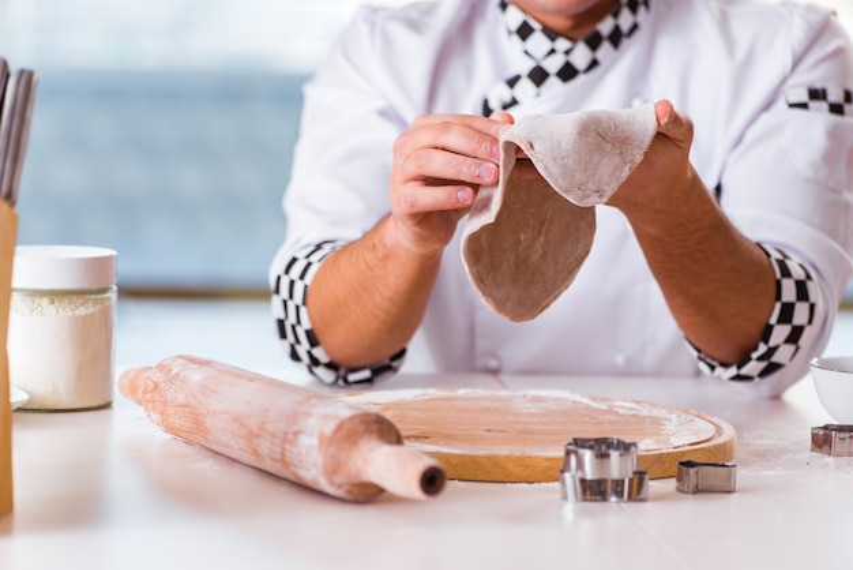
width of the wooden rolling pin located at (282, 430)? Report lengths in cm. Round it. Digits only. 8
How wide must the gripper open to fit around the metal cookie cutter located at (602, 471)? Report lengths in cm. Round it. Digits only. 7
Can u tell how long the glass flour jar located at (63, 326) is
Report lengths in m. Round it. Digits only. 0.17
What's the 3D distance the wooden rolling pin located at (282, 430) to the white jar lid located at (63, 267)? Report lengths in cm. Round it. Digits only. 40
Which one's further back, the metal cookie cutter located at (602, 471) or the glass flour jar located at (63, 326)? glass flour jar
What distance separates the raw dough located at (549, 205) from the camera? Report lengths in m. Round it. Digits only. 1.93
